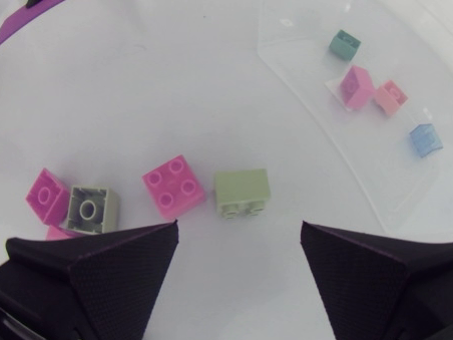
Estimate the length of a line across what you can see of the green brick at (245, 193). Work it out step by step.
True size ≈ 3.1 cm
Endpoints: (215, 196), (269, 191)
Apparent size = √((269 − 215)² + (196 − 191)²) = 54 px
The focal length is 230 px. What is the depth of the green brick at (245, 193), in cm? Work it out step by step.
Depth = focal length × true size / apparent size = 230 × 3.1 / 54 = 13.2 cm
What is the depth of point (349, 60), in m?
0.230
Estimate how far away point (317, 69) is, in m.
0.223
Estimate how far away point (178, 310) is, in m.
0.125
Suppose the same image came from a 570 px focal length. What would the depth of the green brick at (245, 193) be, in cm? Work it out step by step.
Depth = focal length × true size / apparent size = 570 × 3.1 / 54 = 32.7 cm
